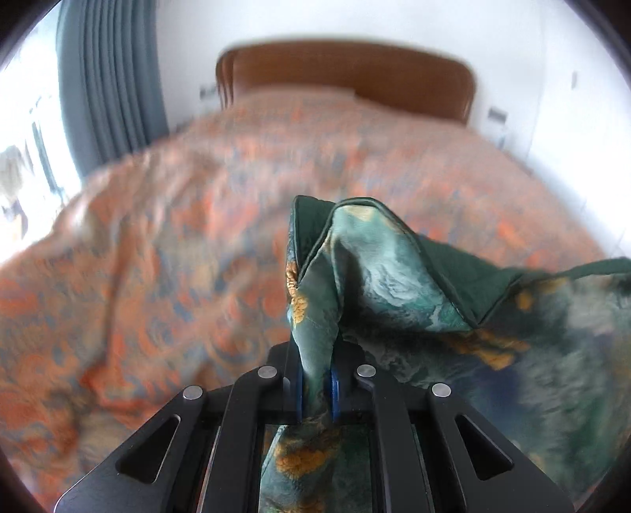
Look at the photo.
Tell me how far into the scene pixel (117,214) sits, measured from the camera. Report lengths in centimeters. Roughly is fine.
36cm or so.
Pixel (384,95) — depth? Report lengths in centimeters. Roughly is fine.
Somewhere near 125cm.
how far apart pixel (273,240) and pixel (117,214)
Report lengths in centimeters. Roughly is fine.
Approximately 35cm.
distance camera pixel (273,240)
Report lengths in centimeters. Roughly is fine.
It's about 31cm away.
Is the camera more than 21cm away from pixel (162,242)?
Yes
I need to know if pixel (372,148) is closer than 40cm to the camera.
No
